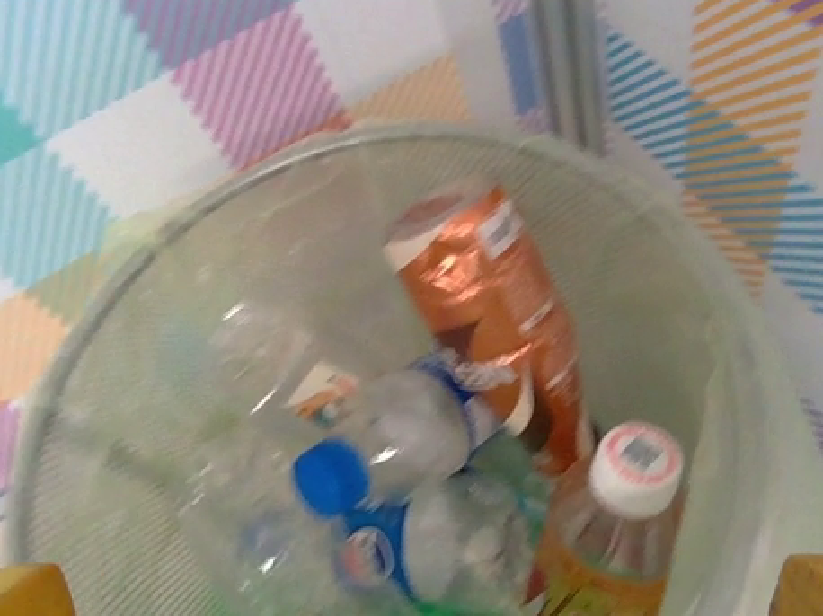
(1) Seen by the camera, which item is not farther right, the white-capped bottle at (x=617, y=530) or the blue-capped bottle at (x=381, y=476)?
Solution: The blue-capped bottle
(2) Between the white-capped bottle at (x=617, y=530) and the orange wrapper at (x=489, y=304), which has the larger pixel column number, counting from the image's left edge: the orange wrapper at (x=489, y=304) or the white-capped bottle at (x=617, y=530)?
Solution: The white-capped bottle
